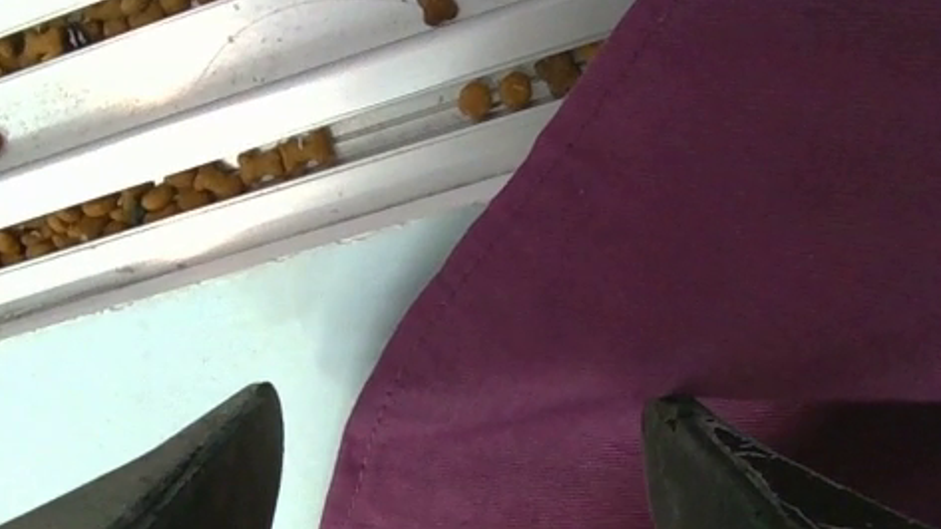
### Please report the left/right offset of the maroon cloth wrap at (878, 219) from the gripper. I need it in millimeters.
Right: 63mm

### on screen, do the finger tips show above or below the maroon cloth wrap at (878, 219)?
Below

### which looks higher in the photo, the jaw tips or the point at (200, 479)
The jaw tips

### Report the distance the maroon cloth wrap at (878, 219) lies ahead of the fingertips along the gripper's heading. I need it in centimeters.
0.9cm

